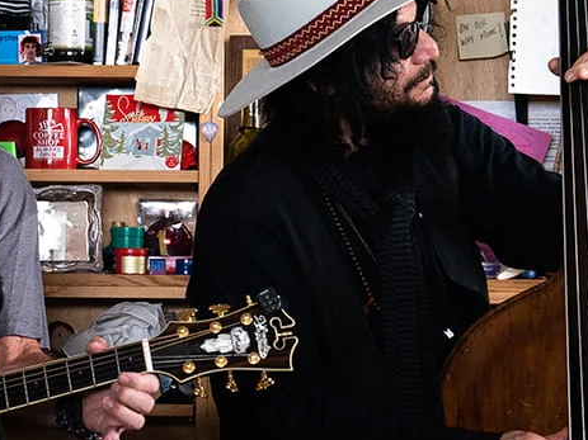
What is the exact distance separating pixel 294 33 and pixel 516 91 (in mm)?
1143

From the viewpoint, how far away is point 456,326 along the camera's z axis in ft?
7.76

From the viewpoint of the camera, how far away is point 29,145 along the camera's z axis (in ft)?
10.9

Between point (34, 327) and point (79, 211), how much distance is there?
3.02ft

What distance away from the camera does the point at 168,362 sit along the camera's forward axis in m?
2.05

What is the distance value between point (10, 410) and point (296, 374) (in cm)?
43

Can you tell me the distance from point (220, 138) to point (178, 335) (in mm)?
1328

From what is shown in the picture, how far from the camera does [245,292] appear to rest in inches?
87.8

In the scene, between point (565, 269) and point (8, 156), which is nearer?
point (565, 269)

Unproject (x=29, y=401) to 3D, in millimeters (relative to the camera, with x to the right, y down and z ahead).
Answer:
(-384, 264, 2109)

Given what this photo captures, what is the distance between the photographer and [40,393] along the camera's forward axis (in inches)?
83.1

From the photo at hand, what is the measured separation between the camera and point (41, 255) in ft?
10.7

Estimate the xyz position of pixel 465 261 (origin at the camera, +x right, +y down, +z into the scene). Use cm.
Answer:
(27, 7, 239)

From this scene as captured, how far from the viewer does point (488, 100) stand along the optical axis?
138 inches

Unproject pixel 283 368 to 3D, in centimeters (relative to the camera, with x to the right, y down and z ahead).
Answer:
(-1, 21, 205)

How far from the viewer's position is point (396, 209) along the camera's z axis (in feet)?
7.60

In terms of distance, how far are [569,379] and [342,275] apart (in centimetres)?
41

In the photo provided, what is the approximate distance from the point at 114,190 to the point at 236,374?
1.45m

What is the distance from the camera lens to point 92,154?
3346 millimetres
